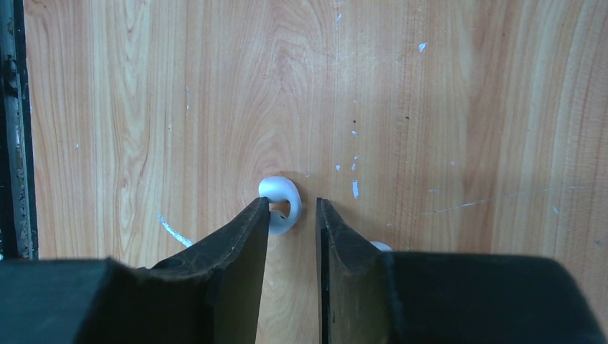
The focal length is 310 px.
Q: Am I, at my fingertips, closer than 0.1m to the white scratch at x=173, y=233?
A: Yes
